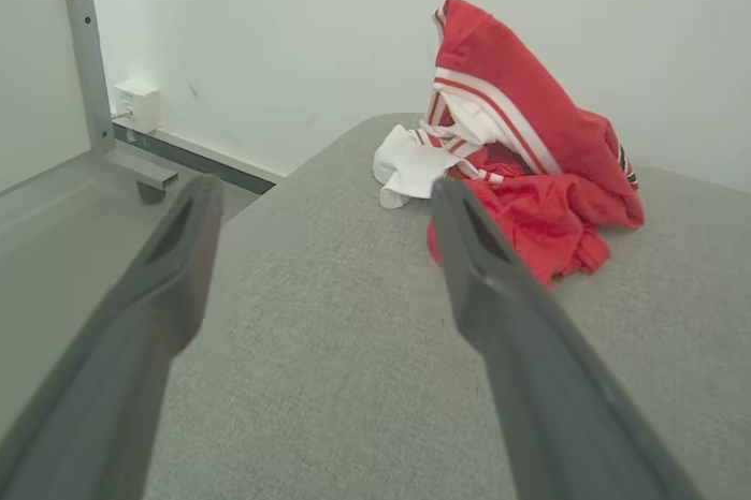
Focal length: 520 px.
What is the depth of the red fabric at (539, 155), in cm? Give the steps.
True size ≈ 18.7 cm
Opposite edges: (443, 22), (609, 251)
Size in pixels = √((609 - 443)² + (251 - 22)²) = 283 px
Depth = focal length · true size / size in pixels = 520 · 18.7 / 283 = 34.4 cm
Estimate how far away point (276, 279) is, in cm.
34.7
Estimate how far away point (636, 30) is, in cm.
61.0
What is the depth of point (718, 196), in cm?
43.2
